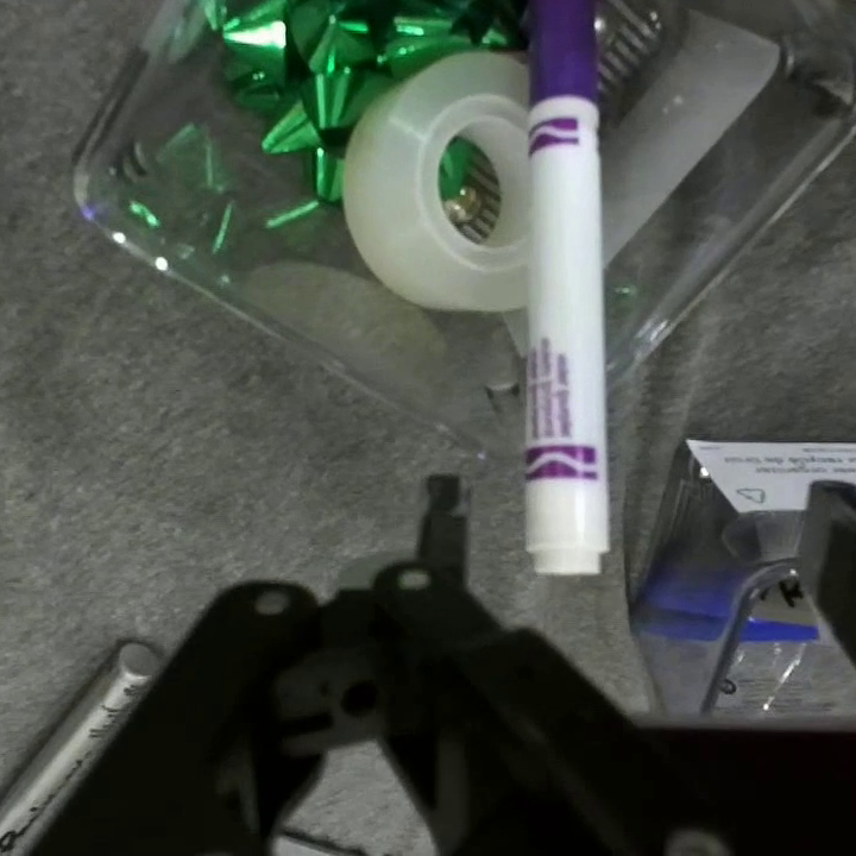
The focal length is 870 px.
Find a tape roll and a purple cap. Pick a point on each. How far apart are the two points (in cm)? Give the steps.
Tape roll: at (460, 99), depth ≈ 18.3 cm
Purple cap: at (577, 51), depth ≈ 17.5 cm
Offset in the image plane ≈ 2.5 cm
Depth offset = 18.3 − 17.5 = 0.8 cm
Distance = √(offset in the image plane² + depth offset²) = √(2.5² + 0.8²) = 2.6 cm
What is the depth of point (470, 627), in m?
0.11
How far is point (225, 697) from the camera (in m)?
0.10
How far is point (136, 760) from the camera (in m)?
0.09
